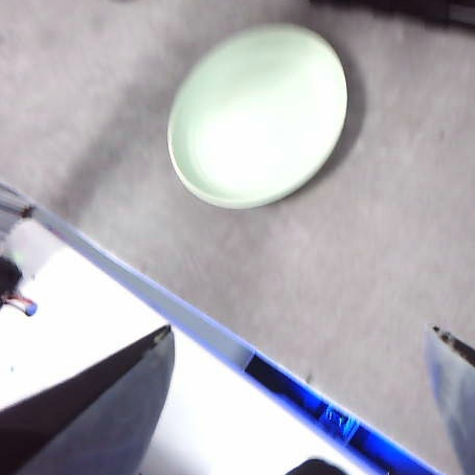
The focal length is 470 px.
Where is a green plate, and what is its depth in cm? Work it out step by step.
Location: (259, 109)
Endpoints: (171, 159), (344, 73)
Apparent span = sqrt((344 - 171)**2 + (159 - 73)**2) = 193 px
Real span ~ 19.8 cm
Distance from the camera = focal length * real span / apparent span = 470 * 19.8 / 193 = 48.2 cm
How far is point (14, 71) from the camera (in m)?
0.670
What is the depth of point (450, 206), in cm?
40.8
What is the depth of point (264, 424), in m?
0.417
